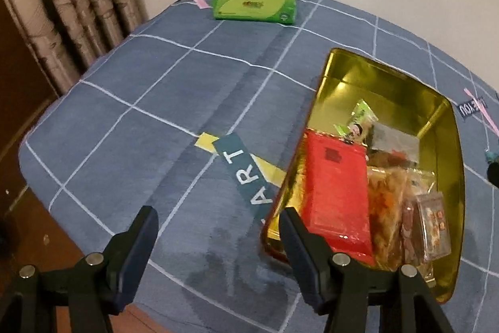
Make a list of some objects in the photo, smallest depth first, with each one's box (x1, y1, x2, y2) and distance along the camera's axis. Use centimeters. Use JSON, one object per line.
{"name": "clear plastic snack package", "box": [401, 169, 435, 267], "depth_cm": 13.5}
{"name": "red plastic package", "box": [301, 129, 375, 265], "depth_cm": 14.8}
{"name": "clear plastic snack package", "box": [367, 166, 409, 271], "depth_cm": 15.2}
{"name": "clear plastic snack package", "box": [365, 122, 419, 168], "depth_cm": 19.6}
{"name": "clear plastic snack package", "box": [334, 99, 378, 144], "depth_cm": 23.3}

